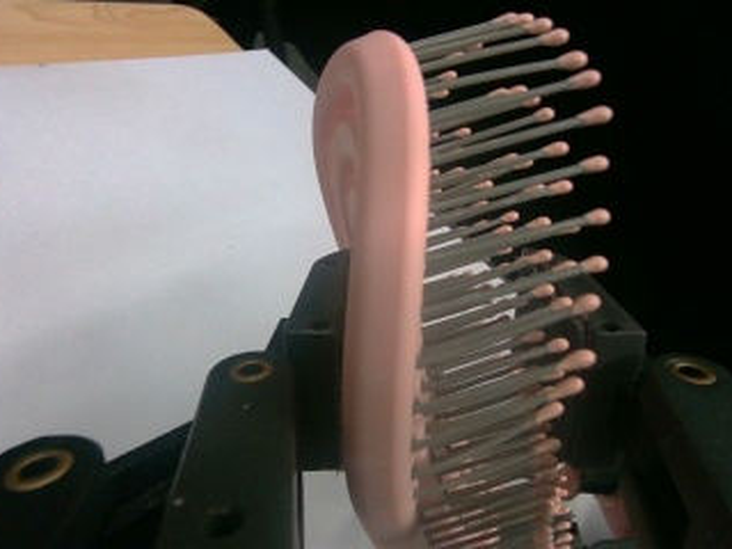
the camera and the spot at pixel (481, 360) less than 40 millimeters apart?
No

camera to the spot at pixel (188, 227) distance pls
305 millimeters

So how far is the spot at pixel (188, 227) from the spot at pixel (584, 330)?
272 millimeters

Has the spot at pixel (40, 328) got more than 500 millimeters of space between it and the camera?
No

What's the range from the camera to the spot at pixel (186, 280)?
283 millimeters

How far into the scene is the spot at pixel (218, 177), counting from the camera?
342 millimeters

